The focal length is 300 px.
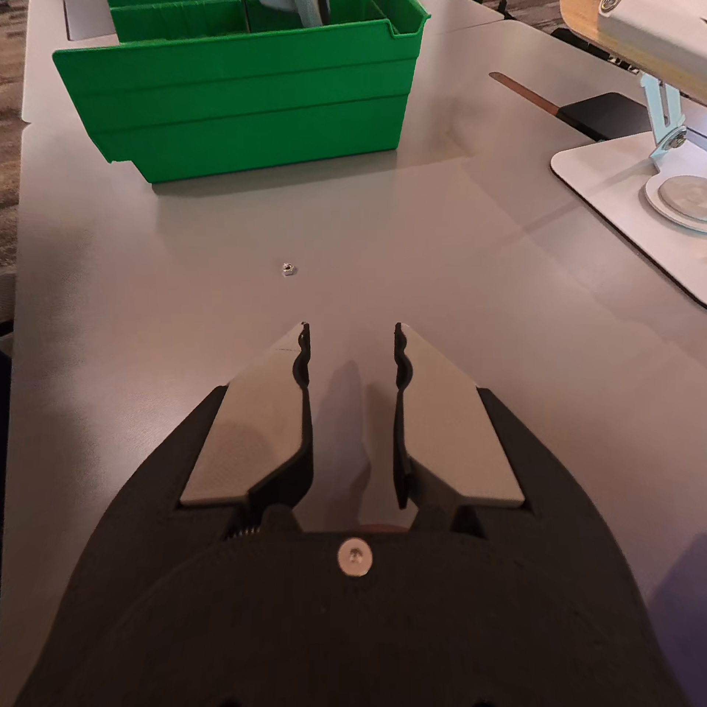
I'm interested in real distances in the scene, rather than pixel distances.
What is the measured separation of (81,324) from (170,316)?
0.07m

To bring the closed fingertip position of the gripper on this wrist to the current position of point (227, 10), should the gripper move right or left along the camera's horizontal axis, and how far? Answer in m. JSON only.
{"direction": "left", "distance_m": 0.144}

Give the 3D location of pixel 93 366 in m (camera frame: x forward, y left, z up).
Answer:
(0.206, 0.181, -0.009)

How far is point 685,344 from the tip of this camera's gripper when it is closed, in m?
0.24

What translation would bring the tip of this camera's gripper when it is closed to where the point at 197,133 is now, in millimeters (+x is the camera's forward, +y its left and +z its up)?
(116, 140, 185)

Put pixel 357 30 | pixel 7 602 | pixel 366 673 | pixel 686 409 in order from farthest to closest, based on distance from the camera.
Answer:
pixel 357 30 → pixel 686 409 → pixel 7 602 → pixel 366 673

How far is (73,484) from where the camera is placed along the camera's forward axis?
0.560 feet

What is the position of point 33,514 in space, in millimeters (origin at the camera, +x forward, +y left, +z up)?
(164, 177, -89)

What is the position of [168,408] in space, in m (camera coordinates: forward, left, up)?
(0.192, 0.120, -0.035)

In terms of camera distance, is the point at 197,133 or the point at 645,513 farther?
the point at 197,133

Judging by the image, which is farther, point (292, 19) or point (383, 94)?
point (292, 19)

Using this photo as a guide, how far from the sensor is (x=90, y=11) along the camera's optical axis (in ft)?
1.82

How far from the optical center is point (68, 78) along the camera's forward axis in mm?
216

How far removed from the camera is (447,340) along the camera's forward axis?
0.21m

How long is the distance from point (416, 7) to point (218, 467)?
0.38 meters

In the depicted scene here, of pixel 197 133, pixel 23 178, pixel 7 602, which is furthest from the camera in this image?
pixel 23 178

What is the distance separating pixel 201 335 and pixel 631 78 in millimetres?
640

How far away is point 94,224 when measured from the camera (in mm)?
275

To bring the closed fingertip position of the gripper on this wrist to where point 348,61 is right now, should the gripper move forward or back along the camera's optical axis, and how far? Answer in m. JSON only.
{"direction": "forward", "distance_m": 0.096}

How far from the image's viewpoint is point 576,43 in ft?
5.79

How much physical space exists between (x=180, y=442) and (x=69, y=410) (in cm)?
18.3

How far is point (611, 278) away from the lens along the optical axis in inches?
9.42

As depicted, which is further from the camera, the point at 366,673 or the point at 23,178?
the point at 23,178

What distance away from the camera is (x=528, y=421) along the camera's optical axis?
186 mm

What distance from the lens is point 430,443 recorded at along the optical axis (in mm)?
75

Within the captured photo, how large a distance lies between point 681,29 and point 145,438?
0.39 m

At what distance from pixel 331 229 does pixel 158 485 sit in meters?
0.25
